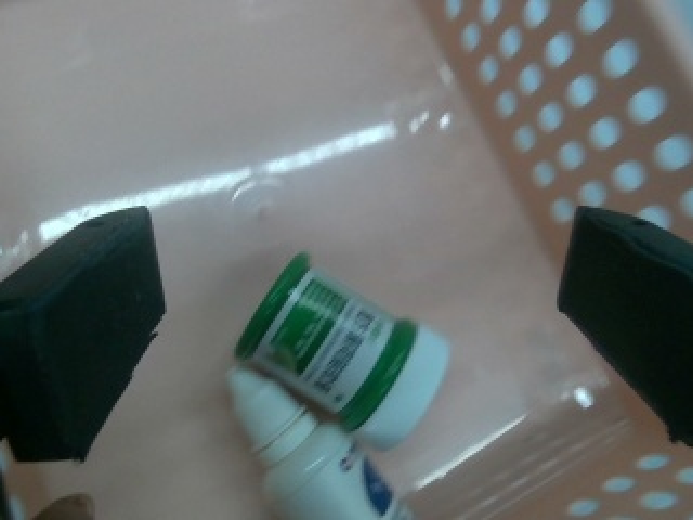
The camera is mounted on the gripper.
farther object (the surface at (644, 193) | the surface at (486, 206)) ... The surface at (486, 206).
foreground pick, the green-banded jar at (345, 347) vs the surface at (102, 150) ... The green-banded jar at (345, 347).
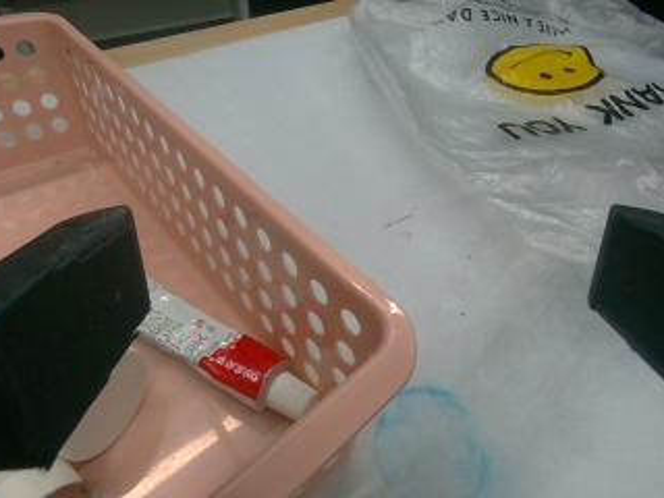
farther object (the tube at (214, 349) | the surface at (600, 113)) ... The surface at (600, 113).
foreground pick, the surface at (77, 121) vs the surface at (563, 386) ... The surface at (563, 386).
